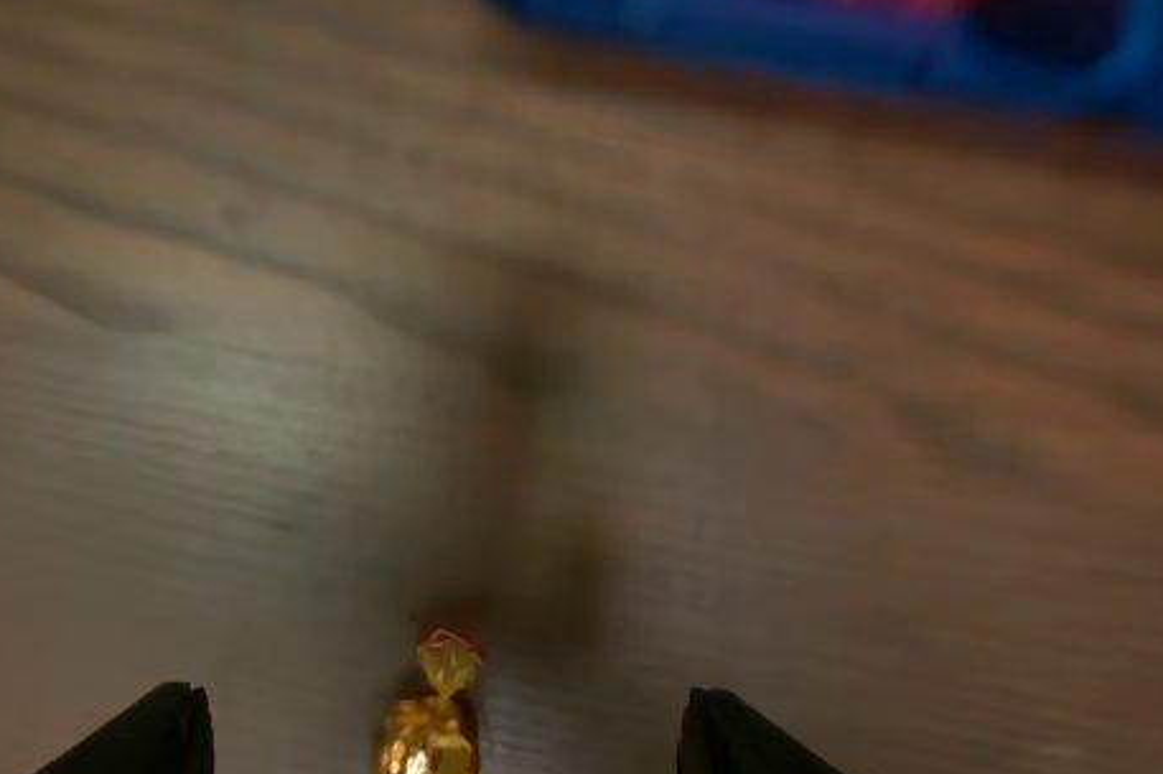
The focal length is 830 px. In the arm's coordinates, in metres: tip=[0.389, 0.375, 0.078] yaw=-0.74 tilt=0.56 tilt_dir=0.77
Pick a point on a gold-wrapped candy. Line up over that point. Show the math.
Gold-wrapped candy: pixel (428, 729)
Spot straight below the gripper: (479, 545)
Offset right in the image ≈ -0.012 m
Offset up in the image ≈ -0.039 m
Image right, in the arm's axes = (cos(yaw), sin(yaw)) = (cos(-0.74), sin(-0.74)) = (0.738, -0.674)
Image up, in the arm's axes = (-sin(yaw), cos(yaw)) = (0.674, 0.738)
Move = offset right × image right + offset up × image up = -0.012 × (0.738, -0.674) + (-0.039) × (0.674, 0.738) = (-0.035, -0.021) m
Target = tip + move = (0.389, 0.375) + (-0.035, -0.021) = (0.354, 0.354) m
Distance to move = √((-0.035)² + (-0.021)²) = 0.041 m
Lined up before the move (within 0.02 m)? 0.041 ≥ 0.02, so no
